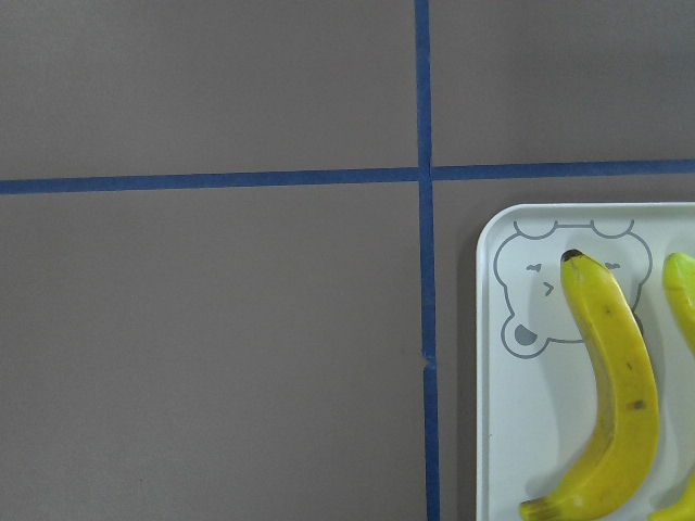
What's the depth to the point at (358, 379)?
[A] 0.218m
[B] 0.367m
B
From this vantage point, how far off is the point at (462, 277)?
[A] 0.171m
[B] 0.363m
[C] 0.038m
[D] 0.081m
B
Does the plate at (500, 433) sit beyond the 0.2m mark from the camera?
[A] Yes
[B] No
A
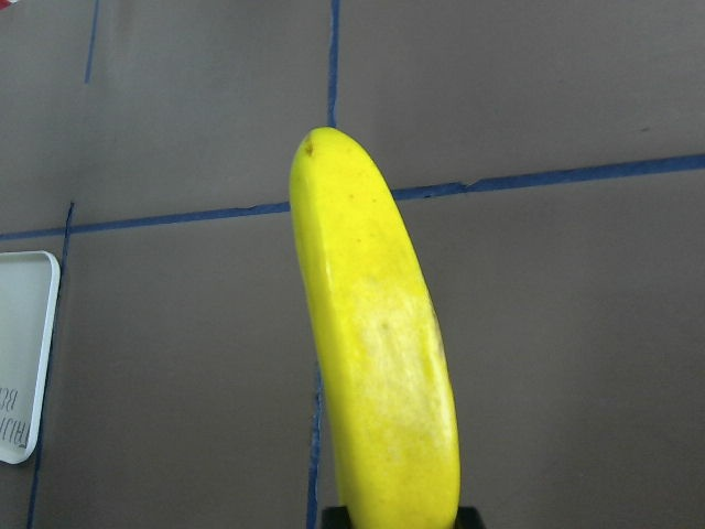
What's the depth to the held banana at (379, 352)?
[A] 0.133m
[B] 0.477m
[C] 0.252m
A
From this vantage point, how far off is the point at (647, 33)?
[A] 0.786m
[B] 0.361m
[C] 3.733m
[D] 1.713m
B
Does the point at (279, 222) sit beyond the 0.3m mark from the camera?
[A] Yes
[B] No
A
